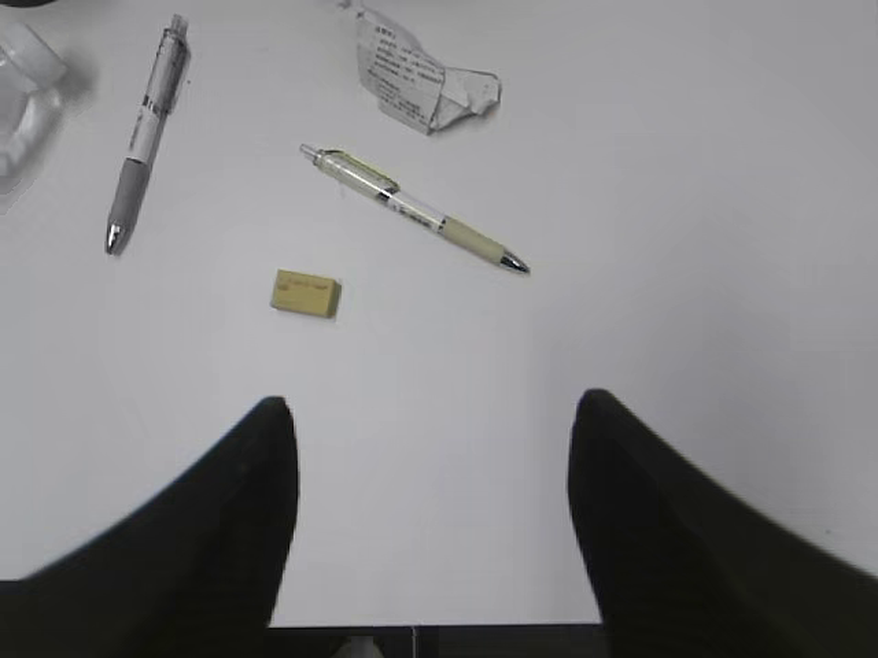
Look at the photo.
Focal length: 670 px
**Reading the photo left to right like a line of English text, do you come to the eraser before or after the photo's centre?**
Before

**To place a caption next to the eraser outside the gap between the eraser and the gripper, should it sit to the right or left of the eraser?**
Left

